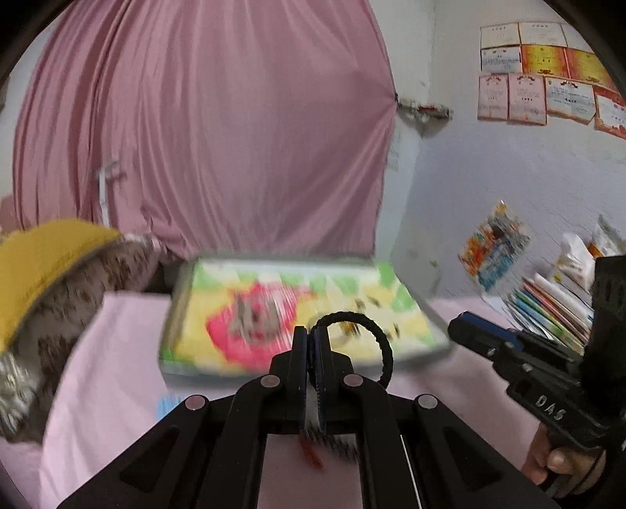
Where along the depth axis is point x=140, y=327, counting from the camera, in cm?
Depth: 23.5 cm.
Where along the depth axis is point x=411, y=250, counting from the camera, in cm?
Depth: 135.8 cm.
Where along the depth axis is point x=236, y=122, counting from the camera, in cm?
Depth: 95.5 cm.
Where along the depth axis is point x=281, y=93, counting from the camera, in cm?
Depth: 91.8 cm.
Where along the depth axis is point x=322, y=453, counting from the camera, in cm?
Depth: 15.7 cm.
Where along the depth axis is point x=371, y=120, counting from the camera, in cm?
Depth: 106.3 cm.
